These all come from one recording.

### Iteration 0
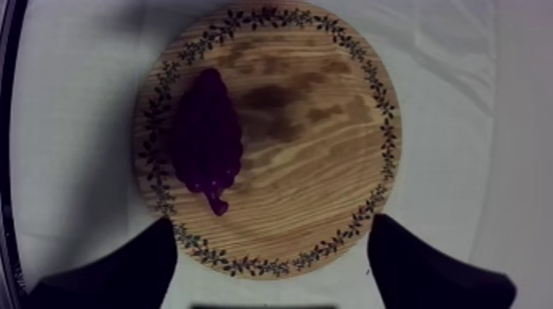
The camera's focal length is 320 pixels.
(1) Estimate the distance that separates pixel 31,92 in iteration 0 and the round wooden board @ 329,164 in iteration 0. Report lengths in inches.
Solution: ~12.7 in

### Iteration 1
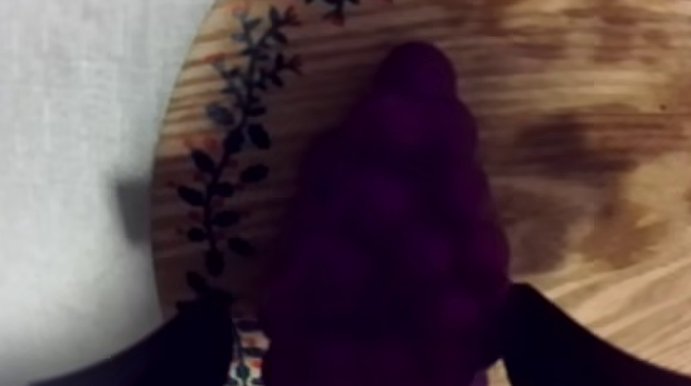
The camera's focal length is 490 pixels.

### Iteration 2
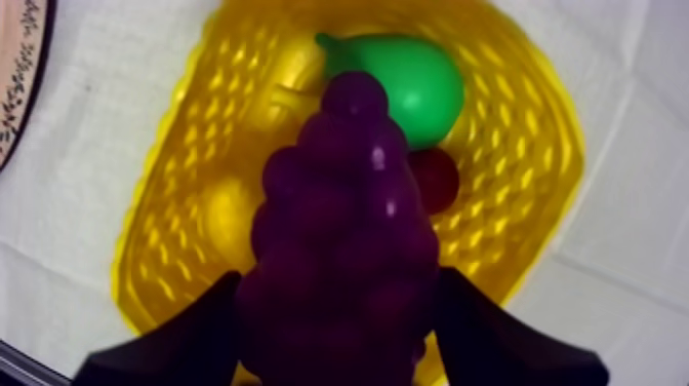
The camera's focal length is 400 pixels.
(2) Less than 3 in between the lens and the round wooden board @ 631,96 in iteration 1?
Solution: No
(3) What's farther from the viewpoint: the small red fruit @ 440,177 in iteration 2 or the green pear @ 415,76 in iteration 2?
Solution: The small red fruit is farther.
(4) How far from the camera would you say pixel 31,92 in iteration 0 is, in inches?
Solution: It's about 9.0 in away.
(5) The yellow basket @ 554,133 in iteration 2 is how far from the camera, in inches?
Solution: Roughly 7.0 in.
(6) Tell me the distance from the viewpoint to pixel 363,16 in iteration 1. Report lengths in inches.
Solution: 4.6 in or so.
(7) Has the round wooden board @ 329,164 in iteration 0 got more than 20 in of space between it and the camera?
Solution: No
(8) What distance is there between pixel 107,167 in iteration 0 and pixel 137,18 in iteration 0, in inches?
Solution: 5.7 in
